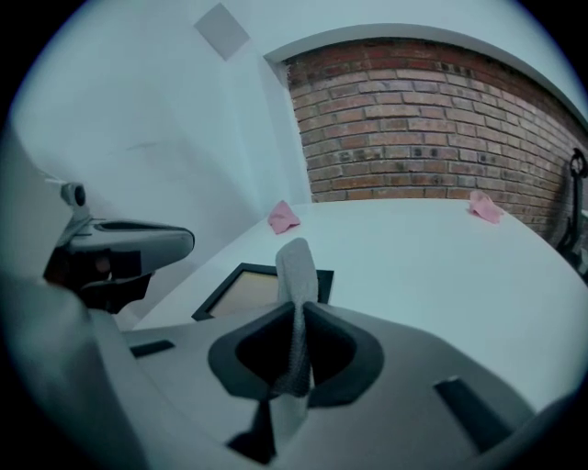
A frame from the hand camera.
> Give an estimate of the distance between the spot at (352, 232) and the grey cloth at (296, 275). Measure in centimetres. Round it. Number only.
18
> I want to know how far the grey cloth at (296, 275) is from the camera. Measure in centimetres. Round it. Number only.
12
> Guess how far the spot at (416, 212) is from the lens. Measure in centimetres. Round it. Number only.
27
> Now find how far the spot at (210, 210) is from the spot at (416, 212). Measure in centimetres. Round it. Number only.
56
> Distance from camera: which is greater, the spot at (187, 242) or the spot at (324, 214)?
spot at (324, 214)
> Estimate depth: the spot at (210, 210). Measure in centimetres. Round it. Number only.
38
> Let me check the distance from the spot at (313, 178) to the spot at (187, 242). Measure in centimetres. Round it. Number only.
63
